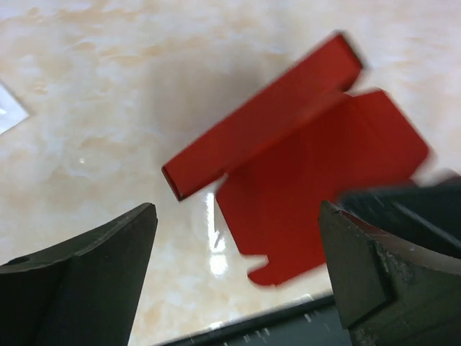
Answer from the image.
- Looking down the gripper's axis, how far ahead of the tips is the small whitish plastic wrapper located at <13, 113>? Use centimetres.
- Roughly 7.2 centimetres.
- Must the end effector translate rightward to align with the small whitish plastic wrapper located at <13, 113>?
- Nope.
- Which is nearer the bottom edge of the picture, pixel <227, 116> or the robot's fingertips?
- The robot's fingertips.
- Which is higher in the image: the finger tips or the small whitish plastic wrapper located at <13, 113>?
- The small whitish plastic wrapper located at <13, 113>.
